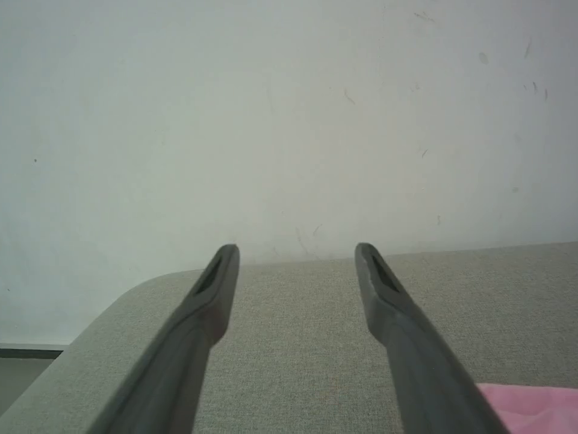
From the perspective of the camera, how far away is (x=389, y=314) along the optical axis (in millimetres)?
74

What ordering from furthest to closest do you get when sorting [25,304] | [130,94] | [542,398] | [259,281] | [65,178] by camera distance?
[25,304] > [65,178] > [130,94] > [259,281] > [542,398]

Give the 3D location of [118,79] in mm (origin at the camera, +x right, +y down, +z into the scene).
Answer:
(-297, -240, 519)

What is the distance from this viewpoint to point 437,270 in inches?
14.44

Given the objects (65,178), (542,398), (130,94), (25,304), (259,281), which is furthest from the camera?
(25,304)

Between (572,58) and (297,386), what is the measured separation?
0.552 metres

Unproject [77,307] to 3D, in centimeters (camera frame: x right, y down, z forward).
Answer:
(-55.3, 23.6, 80.1)

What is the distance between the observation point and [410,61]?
1.379 feet

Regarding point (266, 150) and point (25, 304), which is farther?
point (25, 304)

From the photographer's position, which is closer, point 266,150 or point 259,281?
point 259,281

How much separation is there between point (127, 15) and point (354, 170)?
0.450 meters

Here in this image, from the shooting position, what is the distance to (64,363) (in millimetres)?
370

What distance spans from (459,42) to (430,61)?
44 mm

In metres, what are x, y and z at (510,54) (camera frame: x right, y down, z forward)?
(0.317, -0.233, 0.386)

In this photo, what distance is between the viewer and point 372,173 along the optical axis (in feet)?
1.678

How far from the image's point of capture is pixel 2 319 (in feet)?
2.927

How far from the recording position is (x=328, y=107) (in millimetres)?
475

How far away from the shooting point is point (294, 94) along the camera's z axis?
478 millimetres

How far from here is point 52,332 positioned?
0.867 meters

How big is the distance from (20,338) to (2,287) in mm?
203

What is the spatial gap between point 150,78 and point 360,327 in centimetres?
51.2

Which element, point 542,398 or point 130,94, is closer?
point 542,398

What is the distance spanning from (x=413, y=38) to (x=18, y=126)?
2.449 feet
